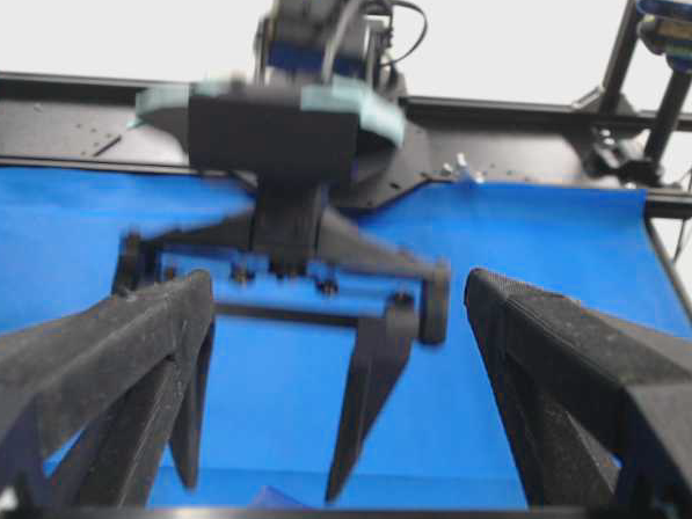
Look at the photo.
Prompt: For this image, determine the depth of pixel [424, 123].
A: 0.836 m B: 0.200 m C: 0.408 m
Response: A

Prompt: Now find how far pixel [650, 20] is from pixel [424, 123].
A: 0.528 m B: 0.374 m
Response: B

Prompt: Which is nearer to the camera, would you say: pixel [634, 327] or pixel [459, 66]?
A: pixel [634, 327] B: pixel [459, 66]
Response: A

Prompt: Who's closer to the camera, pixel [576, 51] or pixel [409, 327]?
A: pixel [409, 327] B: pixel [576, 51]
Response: A

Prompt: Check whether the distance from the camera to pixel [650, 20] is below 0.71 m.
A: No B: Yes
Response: B

